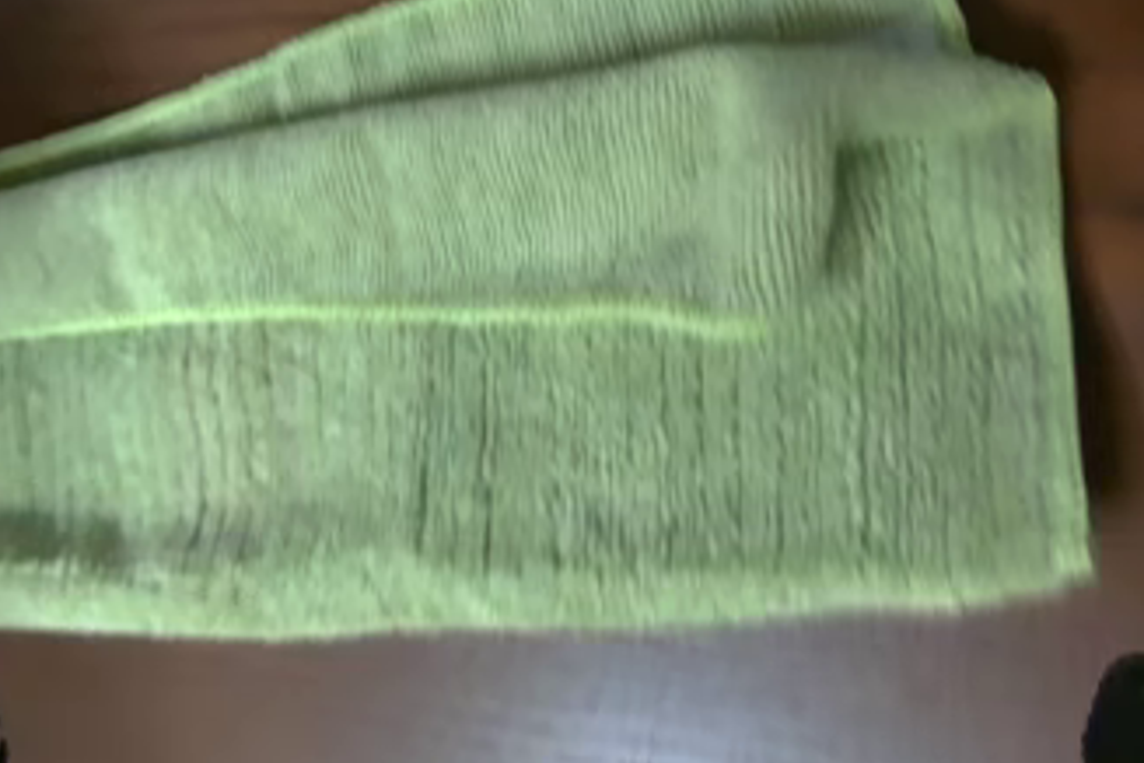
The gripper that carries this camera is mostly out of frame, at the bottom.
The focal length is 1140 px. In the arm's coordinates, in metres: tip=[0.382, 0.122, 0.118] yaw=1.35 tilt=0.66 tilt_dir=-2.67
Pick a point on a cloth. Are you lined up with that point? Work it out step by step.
Cloth: pixel (523, 320)
Where the gripper would land if it went straight down: (827, 560)
Error right in the picture ~ -0.060 m
Error up in the picture ~ 0.043 m
Picture right, in the arm's axes = (cos(yaw), sin(yaw)) = (cos(1.35), sin(1.35)) = (0.219, 0.976)
Picture up, in the arm's axes = (-sin(yaw), cos(yaw)) = (-0.976, 0.219)
Move = error right * picture right + error up * picture up = -0.060 * (0.219, 0.976) + 0.043 * (-0.976, 0.219) = (-0.055, -0.049) m
Goal = tip + move = (0.382, 0.122) + (-0.055, -0.049) = (0.327, 0.073) m
Length of the move = sqrt((-0.055)**2 + (-0.049)**2) = 0.074 m
Lined up (within 0.02 m)? 0.074 >= 0.02, so no
